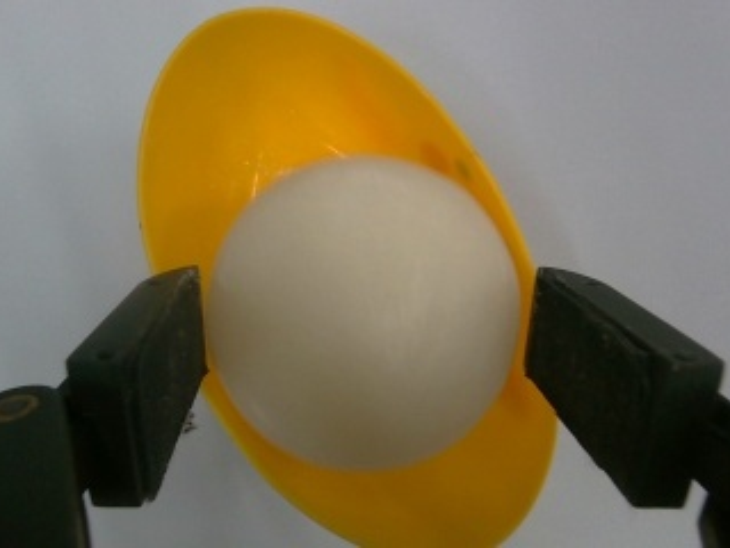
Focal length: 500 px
The spot at (53,293) is more remote from the camera than the spot at (658,476) by 86 mm.
From the lens, the spot at (591,213) is about 161 mm away.
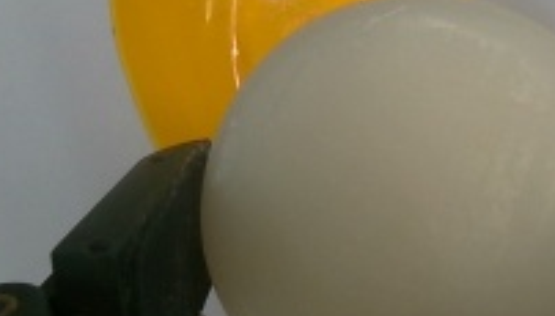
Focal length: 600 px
From the lens, the spot at (199,9) is about 154 mm away.
